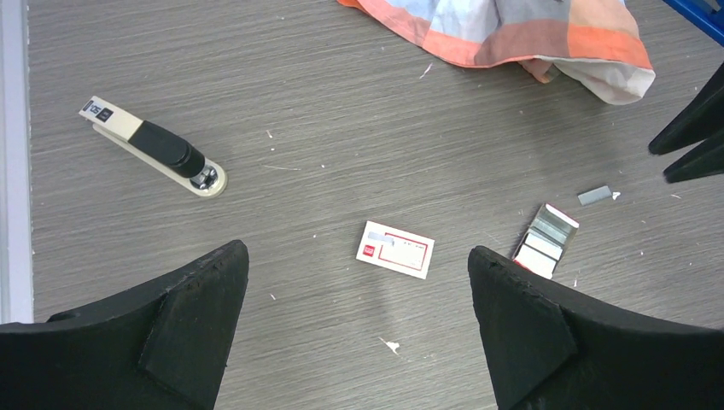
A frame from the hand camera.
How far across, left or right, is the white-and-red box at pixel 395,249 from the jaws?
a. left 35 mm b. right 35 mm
b
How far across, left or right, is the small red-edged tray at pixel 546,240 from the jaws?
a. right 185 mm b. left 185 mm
a
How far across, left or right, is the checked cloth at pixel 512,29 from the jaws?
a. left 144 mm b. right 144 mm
b
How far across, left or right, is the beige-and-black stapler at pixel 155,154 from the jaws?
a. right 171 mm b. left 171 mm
b
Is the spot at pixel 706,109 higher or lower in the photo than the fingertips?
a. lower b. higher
b
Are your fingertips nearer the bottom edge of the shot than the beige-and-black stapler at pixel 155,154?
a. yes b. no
a
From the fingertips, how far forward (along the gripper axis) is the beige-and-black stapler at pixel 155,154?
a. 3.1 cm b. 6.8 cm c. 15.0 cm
c
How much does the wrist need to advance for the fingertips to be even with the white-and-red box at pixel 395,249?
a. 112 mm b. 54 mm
a
